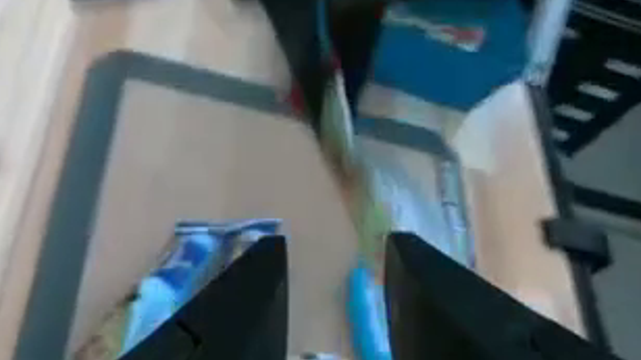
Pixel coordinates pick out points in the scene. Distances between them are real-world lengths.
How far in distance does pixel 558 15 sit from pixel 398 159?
9.75 inches

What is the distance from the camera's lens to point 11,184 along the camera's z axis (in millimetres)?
393

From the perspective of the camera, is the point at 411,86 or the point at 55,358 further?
the point at 411,86

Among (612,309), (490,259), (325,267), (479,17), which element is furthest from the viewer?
(612,309)

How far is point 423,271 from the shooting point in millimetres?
91

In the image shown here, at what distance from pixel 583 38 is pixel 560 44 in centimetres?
2.4

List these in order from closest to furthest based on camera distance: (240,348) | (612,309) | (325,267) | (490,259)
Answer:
(240,348) < (325,267) < (490,259) < (612,309)

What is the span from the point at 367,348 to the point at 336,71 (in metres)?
0.204

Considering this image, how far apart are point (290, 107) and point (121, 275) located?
19.1cm

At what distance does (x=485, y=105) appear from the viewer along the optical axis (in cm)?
60.9

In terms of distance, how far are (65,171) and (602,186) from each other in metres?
1.875

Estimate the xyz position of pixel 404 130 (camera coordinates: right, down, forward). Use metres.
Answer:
(0.068, -0.041, 0.552)

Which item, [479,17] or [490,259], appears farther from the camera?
[479,17]

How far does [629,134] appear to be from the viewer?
2.204 m

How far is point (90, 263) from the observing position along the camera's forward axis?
0.388 metres

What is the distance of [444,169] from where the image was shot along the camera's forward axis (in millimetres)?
544

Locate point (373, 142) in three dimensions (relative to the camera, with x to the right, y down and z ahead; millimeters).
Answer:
(41, -30, 531)

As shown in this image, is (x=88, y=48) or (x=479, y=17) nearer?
(x=88, y=48)

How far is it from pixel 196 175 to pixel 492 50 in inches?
11.19

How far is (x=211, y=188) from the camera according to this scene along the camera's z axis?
0.448 metres

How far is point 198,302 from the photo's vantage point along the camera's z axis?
79 mm

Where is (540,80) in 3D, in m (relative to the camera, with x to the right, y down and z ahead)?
(0.211, -0.097, 0.659)

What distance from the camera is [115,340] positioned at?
13.42 inches
